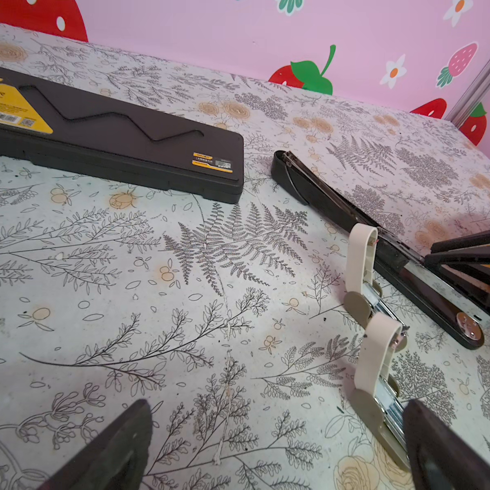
Do we move right or left to line up with the black case at [81, 127]? -> Left
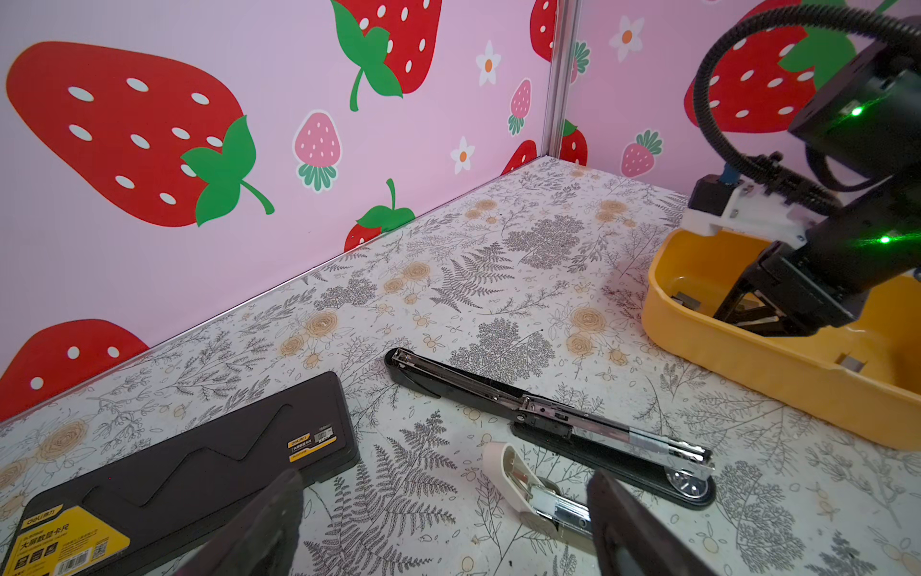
Do we move right or left to line up with the black stapler at [548, 419]? -> Right
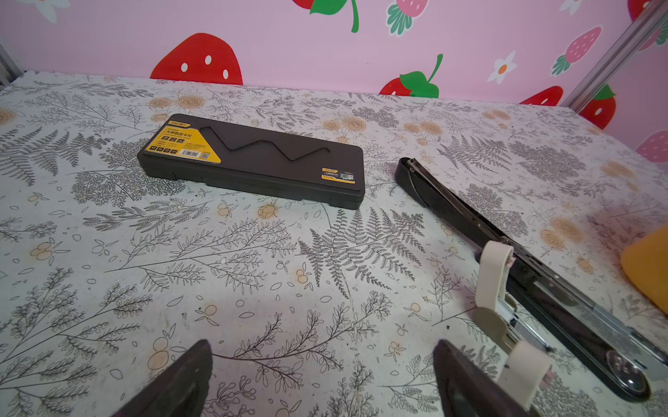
Do we move right or left to line up with the yellow label at [182, 145]? -> Left
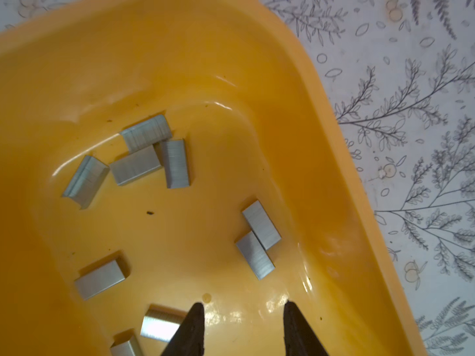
Do we move right or left to line up with the yellow tray at [325, 136]? -> Right
